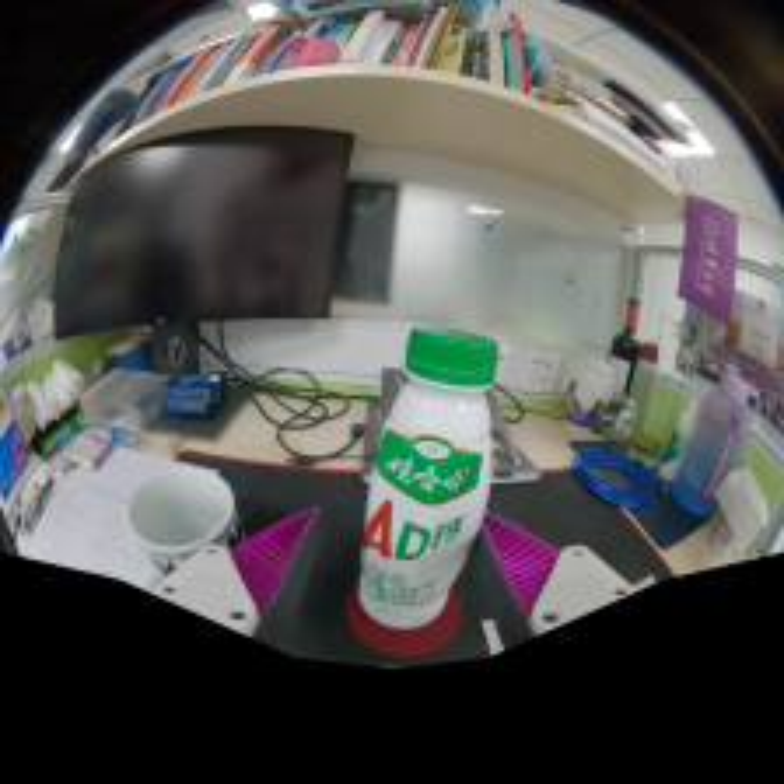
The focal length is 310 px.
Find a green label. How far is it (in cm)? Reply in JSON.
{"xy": [428, 470], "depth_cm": 11.3}
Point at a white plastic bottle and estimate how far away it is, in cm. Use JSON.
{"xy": [428, 495], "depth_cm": 11.4}
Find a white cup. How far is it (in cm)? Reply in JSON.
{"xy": [173, 516], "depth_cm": 16.5}
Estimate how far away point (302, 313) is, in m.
0.458
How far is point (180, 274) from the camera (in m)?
0.353
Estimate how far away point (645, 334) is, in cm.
46.4
